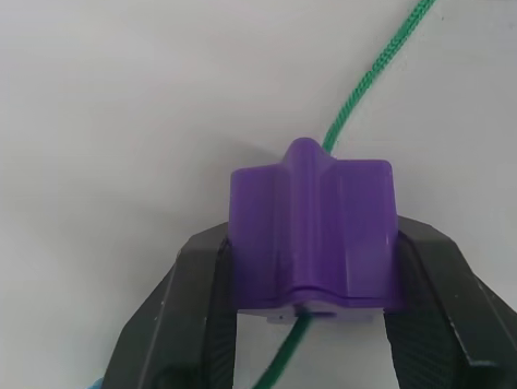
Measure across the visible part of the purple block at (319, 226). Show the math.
Physical size ≈ 3.1 cm
Opposite edges: (229, 226), (396, 226)
Size in pixels = 396 - 229 = 167 px
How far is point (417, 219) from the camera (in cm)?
10.5
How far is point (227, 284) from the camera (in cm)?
7.4
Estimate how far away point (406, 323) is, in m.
0.075
